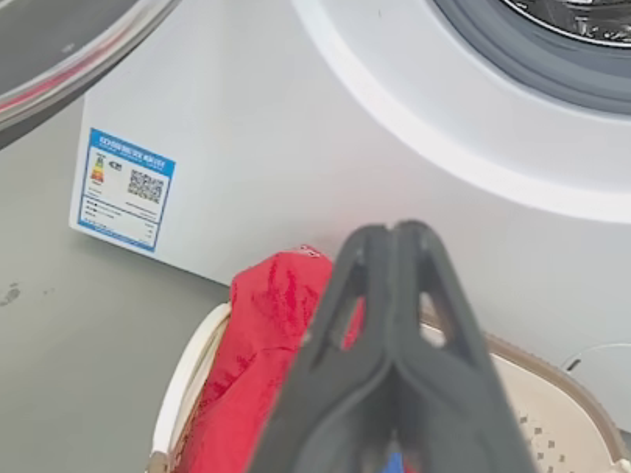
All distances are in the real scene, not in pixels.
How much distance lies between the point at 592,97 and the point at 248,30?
23.7 centimetres

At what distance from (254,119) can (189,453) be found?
0.766 ft

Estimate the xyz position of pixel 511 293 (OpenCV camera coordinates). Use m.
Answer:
(0.159, 0.047, 0.611)

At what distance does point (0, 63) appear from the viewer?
1.040 feet

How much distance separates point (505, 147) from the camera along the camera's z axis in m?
0.54

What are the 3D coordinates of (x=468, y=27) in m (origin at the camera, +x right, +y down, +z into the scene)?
(0.100, -0.139, 0.492)

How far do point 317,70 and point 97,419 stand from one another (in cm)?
31.1

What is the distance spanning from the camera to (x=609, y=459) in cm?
51.9

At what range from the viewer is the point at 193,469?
46.1 cm

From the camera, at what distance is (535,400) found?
56.1 cm

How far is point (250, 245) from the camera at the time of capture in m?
0.65

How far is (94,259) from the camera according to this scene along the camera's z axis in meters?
0.71

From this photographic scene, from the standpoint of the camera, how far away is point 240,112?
1.845ft

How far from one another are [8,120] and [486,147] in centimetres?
33.6

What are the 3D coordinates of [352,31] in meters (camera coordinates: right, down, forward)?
(0.025, -0.139, 0.515)

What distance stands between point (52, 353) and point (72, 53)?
379 mm

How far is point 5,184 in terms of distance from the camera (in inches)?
29.47
